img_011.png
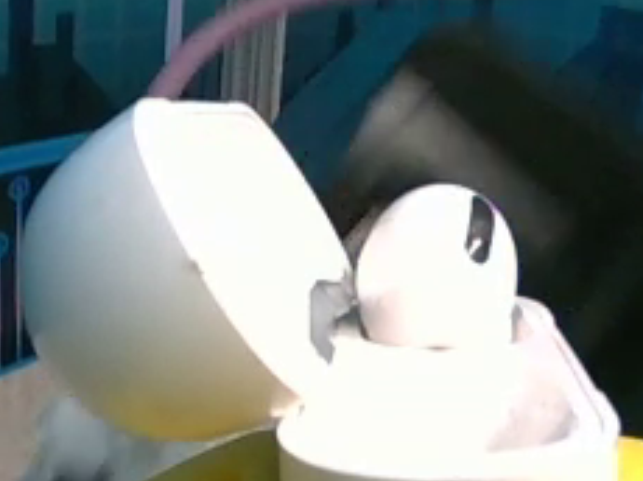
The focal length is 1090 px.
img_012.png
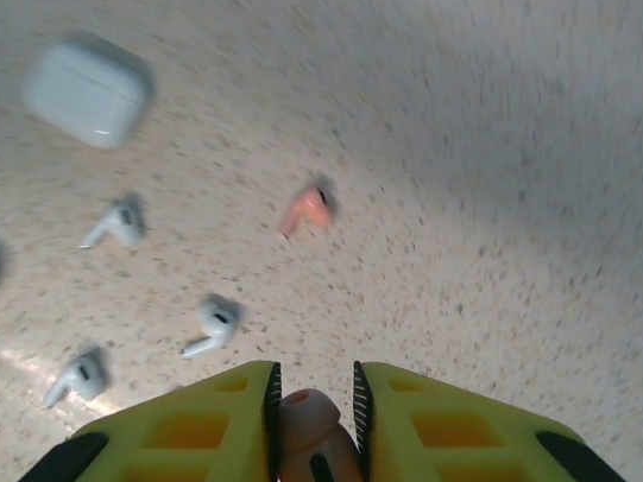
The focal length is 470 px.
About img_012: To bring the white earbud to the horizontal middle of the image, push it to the right.
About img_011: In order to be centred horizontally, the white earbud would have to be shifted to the left.
